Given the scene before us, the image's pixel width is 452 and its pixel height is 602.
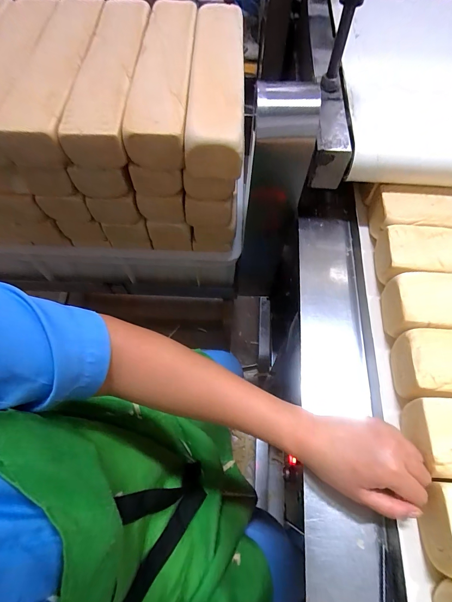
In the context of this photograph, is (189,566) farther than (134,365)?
Yes

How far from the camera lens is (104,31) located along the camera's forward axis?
1.642ft

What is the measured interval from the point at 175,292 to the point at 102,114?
379 mm

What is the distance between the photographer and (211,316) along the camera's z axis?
4.465 feet

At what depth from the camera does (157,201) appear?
0.503m

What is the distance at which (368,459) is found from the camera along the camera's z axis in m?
0.270

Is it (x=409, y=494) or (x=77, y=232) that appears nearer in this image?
(x=409, y=494)

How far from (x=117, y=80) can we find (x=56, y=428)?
1.477 feet

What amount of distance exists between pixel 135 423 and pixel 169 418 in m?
0.062

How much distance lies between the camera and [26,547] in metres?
0.207

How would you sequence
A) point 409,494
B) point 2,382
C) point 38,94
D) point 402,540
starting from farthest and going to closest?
point 38,94 → point 402,540 → point 409,494 → point 2,382

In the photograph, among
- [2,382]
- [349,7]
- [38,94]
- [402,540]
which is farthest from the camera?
[38,94]

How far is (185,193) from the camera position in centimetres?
48.5

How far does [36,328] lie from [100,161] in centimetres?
27.6

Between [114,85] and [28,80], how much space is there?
143mm

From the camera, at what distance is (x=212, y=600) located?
0.399 meters

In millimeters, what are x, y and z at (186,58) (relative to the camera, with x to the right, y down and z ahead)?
(-68, -417, 566)

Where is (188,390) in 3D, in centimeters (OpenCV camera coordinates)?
(-3.7, 9.0, 30.2)

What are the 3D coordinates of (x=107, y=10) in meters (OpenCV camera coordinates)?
(-0.196, -0.477, 0.547)

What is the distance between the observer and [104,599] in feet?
0.813

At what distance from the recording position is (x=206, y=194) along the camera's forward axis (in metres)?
0.480

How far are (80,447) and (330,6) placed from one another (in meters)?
0.899

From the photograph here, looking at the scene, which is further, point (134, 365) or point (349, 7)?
point (349, 7)
